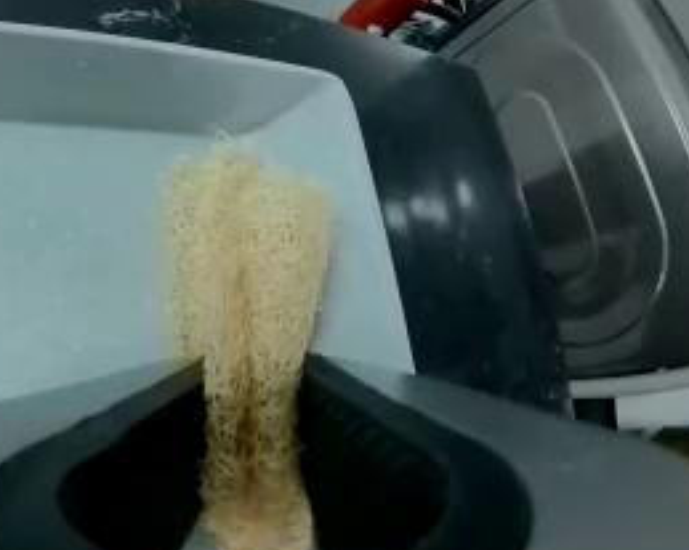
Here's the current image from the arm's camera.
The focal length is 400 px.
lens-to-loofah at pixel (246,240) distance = 102 mm
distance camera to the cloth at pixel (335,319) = Not visible
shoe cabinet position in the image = Shoe cabinet not found
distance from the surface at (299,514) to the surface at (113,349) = 70 mm
